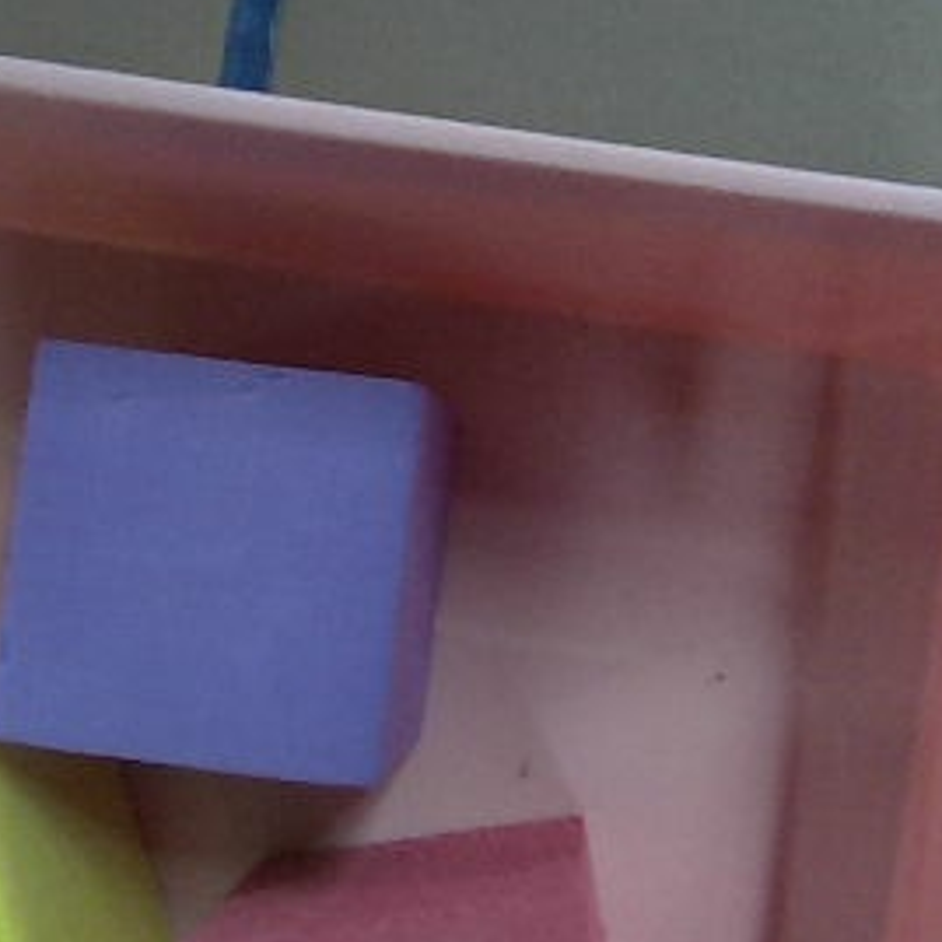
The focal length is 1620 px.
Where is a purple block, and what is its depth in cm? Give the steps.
Location: (225, 527)
Endpoints: (197, 765), (247, 365)
Apparent span = sqrt((247 - 197)**2 + (765 - 365)**2) = 403 px
True span ~ 6.1 cm
Distance from the camera = focal length * true span / apparent span = 1620 * 6.1 / 403 = 24.5 cm
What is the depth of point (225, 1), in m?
0.31
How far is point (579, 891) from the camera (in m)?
0.24
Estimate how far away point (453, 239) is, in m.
0.26
